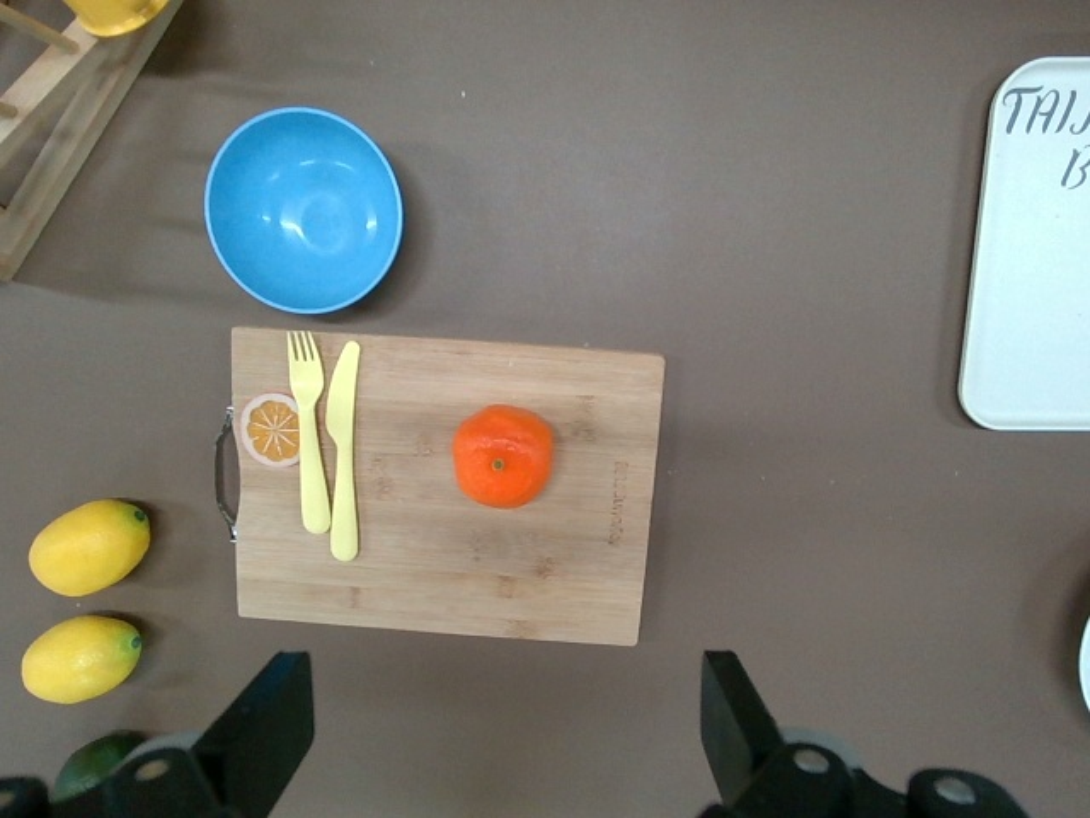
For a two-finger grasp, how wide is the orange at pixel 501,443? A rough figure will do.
67 mm
